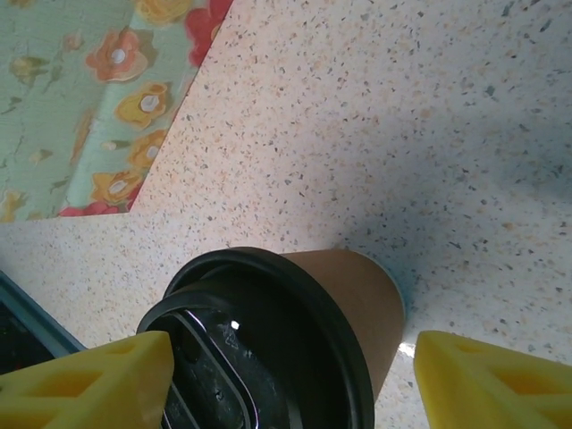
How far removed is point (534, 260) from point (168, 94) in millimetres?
232

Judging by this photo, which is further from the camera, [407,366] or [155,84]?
[155,84]

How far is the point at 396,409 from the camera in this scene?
18.3 centimetres

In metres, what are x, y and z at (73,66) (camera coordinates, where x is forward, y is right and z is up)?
(0.186, -0.115, 0.081)

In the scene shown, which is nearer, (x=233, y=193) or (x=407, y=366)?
(x=407, y=366)

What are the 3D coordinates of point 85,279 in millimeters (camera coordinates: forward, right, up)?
(357, -208, -63)

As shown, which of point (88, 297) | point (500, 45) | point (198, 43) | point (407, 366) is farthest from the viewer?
point (88, 297)

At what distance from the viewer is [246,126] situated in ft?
0.730

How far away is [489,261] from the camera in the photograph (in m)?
0.153

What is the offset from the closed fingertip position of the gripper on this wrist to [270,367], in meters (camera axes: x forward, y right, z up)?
(-0.001, -0.006, -0.005)

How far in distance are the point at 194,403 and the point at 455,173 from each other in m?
0.141

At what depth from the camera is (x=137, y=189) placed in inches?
11.37

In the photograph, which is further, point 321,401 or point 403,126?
point 403,126

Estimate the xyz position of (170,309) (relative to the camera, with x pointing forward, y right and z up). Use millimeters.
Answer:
(109, -37, -29)

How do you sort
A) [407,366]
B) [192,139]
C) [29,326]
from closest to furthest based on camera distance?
[407,366]
[192,139]
[29,326]

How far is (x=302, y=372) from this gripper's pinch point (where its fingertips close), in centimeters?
0.6

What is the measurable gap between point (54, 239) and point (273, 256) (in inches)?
14.93

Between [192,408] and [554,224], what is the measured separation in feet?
0.502

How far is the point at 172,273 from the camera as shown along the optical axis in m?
0.277

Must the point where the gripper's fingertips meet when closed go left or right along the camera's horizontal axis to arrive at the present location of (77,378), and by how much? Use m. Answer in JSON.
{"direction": "left", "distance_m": 0.044}

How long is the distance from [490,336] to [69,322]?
0.412 m

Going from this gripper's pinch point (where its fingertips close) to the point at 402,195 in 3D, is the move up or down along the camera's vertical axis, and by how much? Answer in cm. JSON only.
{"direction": "up", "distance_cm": 4.6}

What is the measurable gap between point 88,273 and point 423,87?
0.348 meters

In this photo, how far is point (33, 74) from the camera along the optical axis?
175 millimetres

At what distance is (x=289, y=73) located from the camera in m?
0.202

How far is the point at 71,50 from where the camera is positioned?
0.179 meters

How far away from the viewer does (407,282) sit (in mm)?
174
